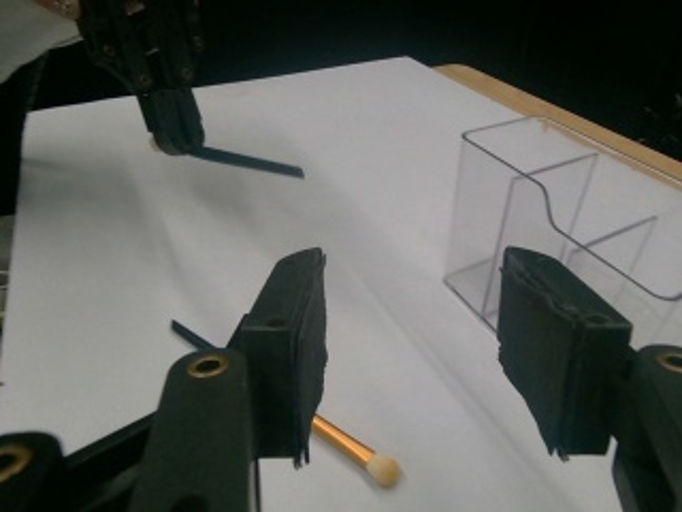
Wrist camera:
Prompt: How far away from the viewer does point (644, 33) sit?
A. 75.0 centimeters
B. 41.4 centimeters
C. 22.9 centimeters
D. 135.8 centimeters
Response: D

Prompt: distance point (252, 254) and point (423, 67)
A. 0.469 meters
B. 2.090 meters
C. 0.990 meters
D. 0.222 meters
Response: A

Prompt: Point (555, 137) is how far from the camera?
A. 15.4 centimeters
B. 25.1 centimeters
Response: B

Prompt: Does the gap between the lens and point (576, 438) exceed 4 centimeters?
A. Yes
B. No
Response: A

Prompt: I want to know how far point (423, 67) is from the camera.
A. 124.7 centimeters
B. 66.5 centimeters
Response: B

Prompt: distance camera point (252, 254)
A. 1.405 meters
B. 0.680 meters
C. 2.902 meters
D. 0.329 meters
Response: D

